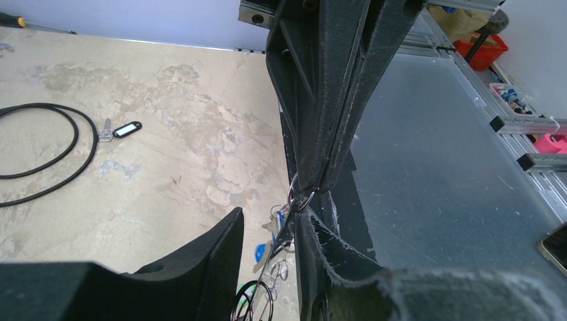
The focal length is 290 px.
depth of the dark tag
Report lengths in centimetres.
Roughly 47.2 cm.

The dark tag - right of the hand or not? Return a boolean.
False

